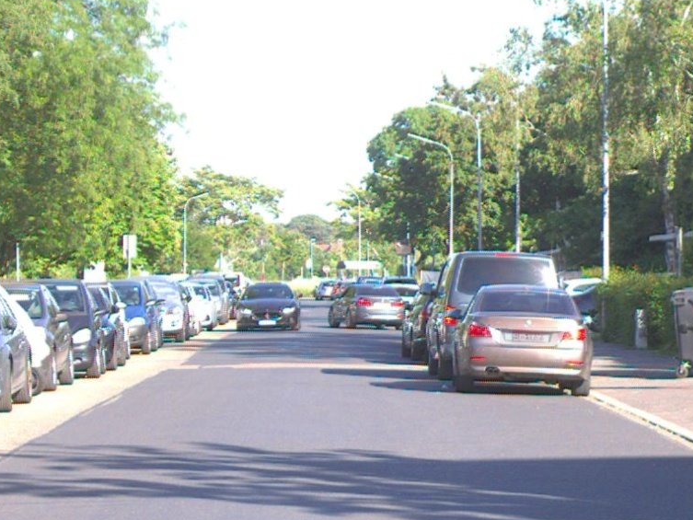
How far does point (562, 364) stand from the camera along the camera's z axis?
4145cm

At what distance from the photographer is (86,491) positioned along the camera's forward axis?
2266 centimetres

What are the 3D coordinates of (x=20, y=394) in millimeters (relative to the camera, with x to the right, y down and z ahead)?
(-3655, 1497, 35385)

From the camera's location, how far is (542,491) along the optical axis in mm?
23171

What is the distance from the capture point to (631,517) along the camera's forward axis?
20419mm

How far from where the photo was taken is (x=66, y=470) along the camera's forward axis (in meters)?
24.9

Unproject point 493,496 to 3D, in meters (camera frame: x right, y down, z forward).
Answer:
(1.05, 1.67, 22.40)

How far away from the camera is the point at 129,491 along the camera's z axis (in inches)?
889

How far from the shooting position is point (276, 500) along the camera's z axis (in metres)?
21.6

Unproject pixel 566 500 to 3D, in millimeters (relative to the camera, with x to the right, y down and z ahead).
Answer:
(1543, 1672, 22091)

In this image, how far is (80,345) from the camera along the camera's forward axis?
1601 inches

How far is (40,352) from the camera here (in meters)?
36.2
